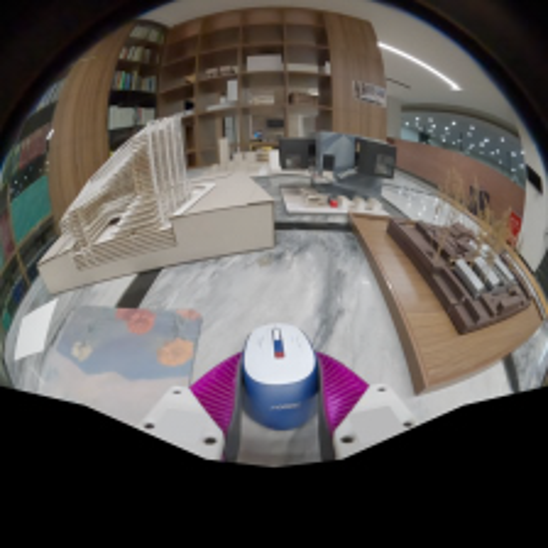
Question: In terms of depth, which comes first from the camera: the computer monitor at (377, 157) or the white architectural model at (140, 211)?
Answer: The white architectural model is closer to the camera.

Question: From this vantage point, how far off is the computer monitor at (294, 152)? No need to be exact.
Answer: The depth is 0.54 m.

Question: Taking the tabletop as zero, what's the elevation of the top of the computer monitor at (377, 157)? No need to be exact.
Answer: Its top is 0.20 m up.

